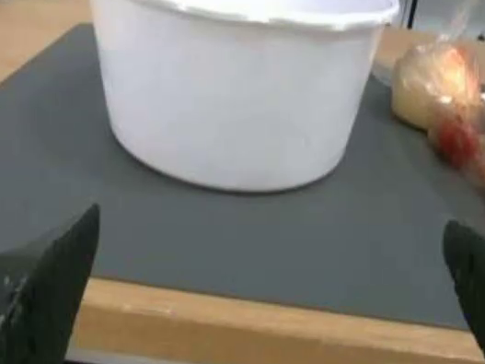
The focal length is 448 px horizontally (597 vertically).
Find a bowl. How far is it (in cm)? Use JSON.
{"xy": [236, 85], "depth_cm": 25.9}
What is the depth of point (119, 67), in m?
0.278
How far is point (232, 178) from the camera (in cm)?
29.5
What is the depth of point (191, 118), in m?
0.272
